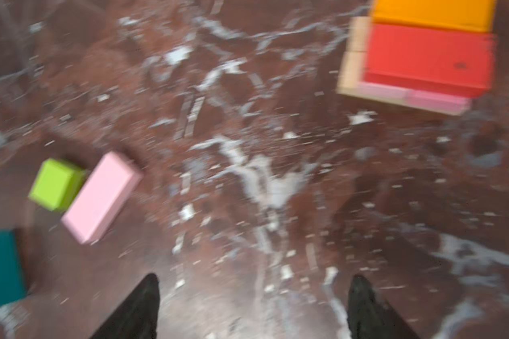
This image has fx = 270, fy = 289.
Prompt: Which direction and how far sideways to align the fingertips with the orange block at (434, 1), in centimetres?
Response: My estimate is 10.4 centimeters right.

Prompt: Do we move right or left to line up with the red block at (427, 59)?
Response: Right, as far as I can tell.

Prompt: How far forward of the tool tip is the orange block at (434, 1), along the tool axis, in centimetres?
Response: Something like 10.1 centimeters.

